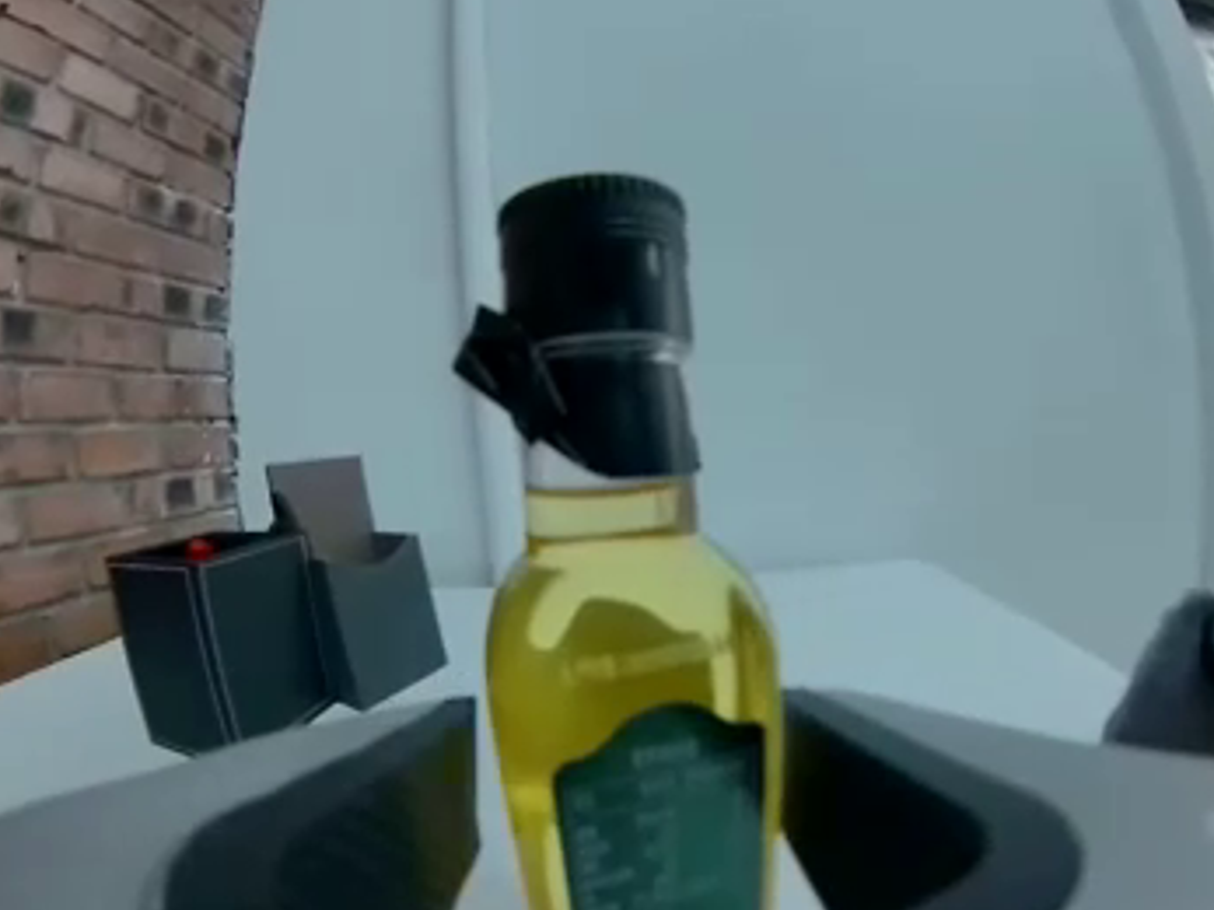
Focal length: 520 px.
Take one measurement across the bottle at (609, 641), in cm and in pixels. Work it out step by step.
Physical span ≈ 5.4 cm
Edge pixels: (486, 659), (763, 619)
Apparent span = sqrt((763 - 486)^2 + (659 - 619)^2) = 280 px
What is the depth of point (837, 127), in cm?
49.6
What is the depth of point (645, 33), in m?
0.527
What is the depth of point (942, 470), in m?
0.494
